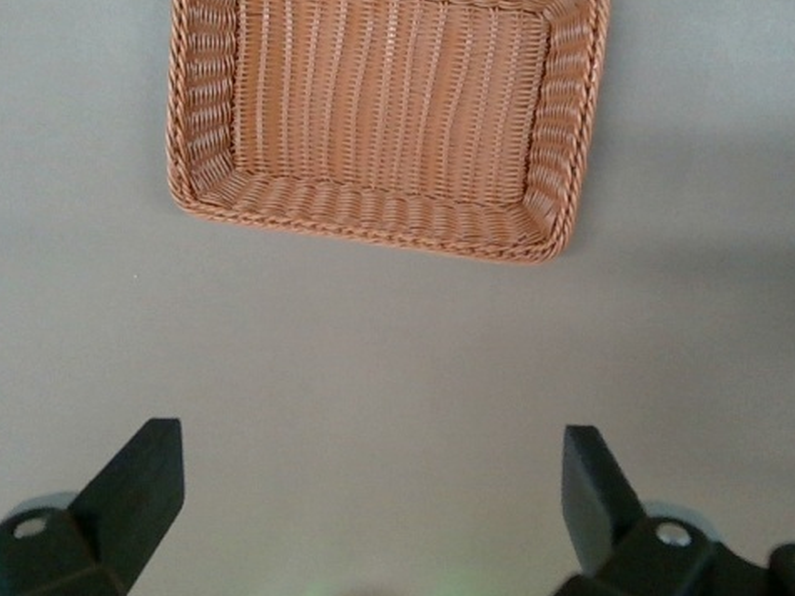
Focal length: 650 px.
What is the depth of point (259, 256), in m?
0.600
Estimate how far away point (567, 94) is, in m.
0.526
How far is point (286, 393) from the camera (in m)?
0.628
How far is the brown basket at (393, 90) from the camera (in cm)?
51.6
